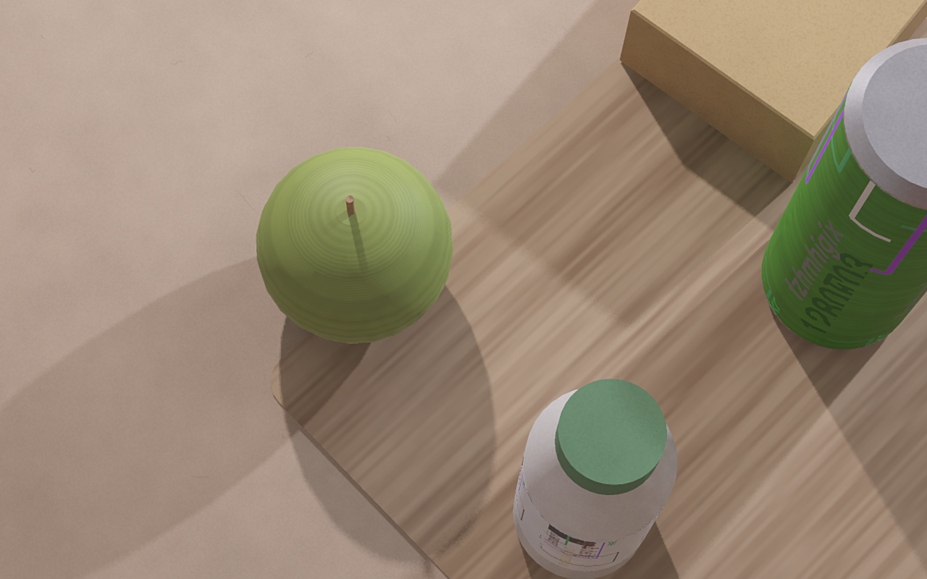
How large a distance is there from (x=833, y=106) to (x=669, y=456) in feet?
0.505

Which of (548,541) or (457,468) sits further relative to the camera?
(457,468)

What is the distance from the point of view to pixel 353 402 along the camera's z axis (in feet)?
1.903

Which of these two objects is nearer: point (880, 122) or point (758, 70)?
point (880, 122)

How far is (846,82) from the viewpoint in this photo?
0.581 metres

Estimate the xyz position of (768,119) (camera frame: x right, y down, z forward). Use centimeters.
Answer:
(10.4, -5.8, 58.4)

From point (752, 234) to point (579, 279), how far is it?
6.4cm

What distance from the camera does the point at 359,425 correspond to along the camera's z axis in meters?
0.577

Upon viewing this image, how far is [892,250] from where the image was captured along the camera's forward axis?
49.8 centimetres

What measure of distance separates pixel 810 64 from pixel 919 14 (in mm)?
50

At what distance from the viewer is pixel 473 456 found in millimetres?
574

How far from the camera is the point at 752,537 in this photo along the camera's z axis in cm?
56.7

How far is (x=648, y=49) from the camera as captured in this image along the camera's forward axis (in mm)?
603

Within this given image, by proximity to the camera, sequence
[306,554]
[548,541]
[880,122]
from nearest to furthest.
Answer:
[880,122], [548,541], [306,554]

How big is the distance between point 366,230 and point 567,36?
0.137 meters

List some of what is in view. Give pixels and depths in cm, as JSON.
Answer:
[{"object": "can", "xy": [859, 213], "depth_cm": 48.9}]

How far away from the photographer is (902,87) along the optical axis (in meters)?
0.474

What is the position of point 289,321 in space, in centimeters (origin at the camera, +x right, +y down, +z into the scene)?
(-6.0, 1.1, 59.0)
